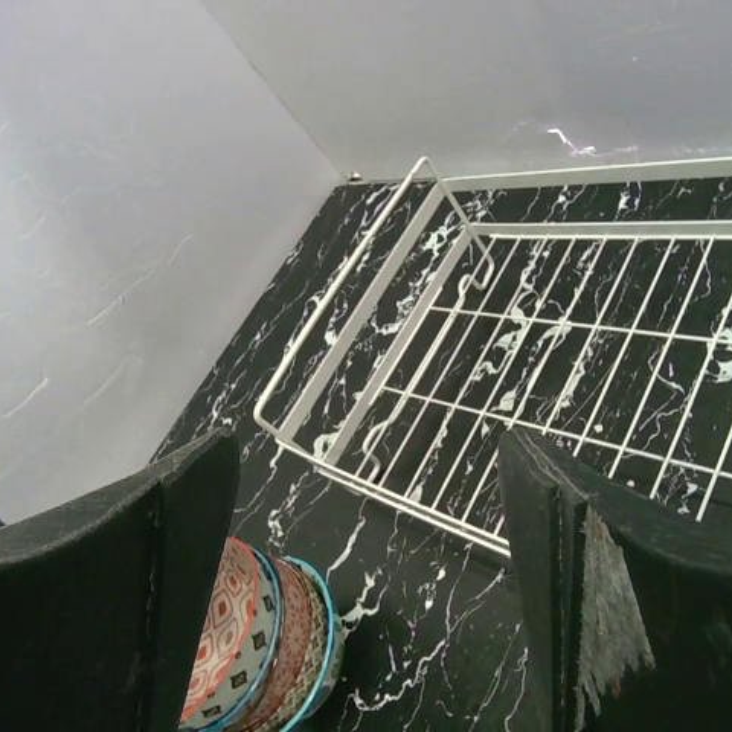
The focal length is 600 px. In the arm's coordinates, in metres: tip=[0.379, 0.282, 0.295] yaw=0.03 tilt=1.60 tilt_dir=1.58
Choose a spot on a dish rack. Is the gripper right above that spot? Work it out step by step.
Dish rack: at (514, 290)
Spot straight below the gripper: (651, 682)
Offset right in the image ≈ -0.024 m
Offset up in the image ≈ 0.328 m
Image right, in the arm's axes = (cos(yaw), sin(yaw)) = (cos(0.03), sin(0.03)) = (1.000, 0.030)
Image up, in the arm's axes = (-sin(yaw), cos(yaw)) = (-0.030, 1.000)
Move = offset right * image right + offset up * image up = -0.024 * (1.000, 0.030) + 0.328 * (-0.030, 1.000) = (-0.034, 0.327) m
Goal = tip + move = (0.379, 0.282) + (-0.034, 0.327) = (0.345, 0.609) m
Distance to move = sqrt((-0.034)^2 + 0.327^2) = 0.329 m
Lined up (within 0.02 m)? 0.329 >= 0.02, so no
